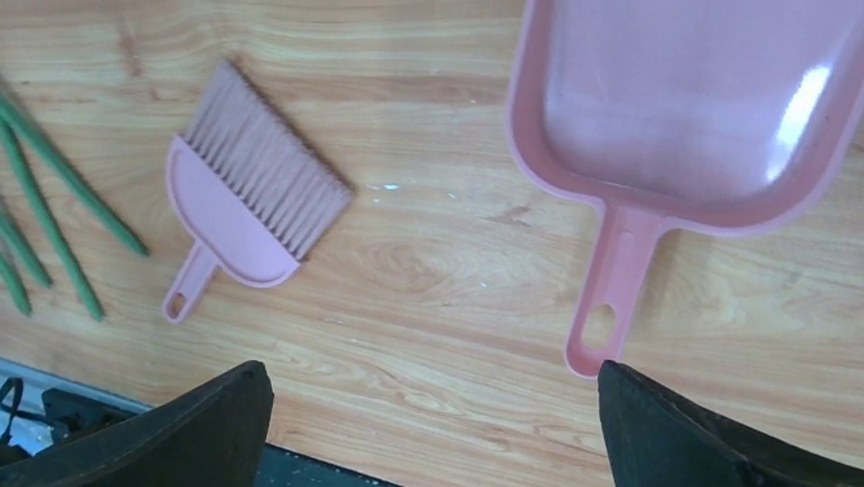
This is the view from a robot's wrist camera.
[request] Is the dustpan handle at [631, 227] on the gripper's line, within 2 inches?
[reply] No.
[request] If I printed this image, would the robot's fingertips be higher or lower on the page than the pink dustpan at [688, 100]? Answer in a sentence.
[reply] In the image, the robot's fingertips appear lower than the pink dustpan at [688, 100].
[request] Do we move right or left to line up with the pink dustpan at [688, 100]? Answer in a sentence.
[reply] I'm going with right.
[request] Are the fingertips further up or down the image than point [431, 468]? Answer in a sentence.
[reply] In the image, the fingertips appear further up.
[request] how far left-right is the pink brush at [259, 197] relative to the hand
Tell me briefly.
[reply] Close to 4.3 inches left.
